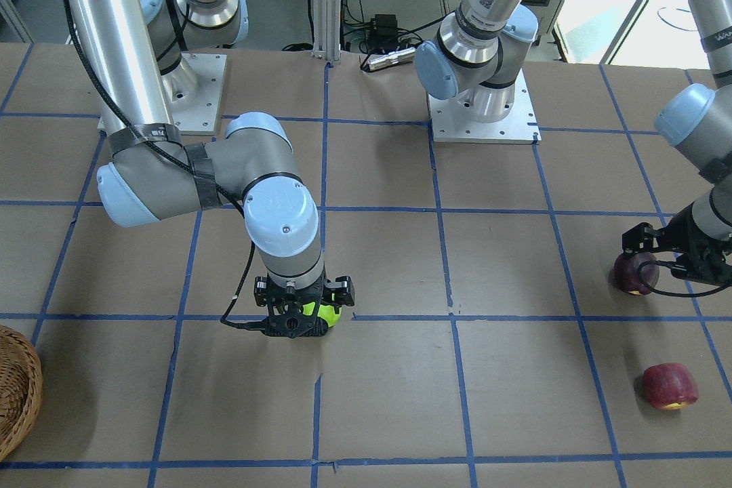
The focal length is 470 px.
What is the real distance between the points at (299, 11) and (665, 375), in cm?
222.0
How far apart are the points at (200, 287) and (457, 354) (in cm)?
48.2
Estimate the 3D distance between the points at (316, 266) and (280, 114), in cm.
61.4
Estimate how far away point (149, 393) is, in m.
0.77
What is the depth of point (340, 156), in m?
1.04
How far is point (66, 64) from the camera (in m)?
1.15
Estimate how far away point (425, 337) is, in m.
0.84
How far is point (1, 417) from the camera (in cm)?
72.9
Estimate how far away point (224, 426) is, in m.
0.76
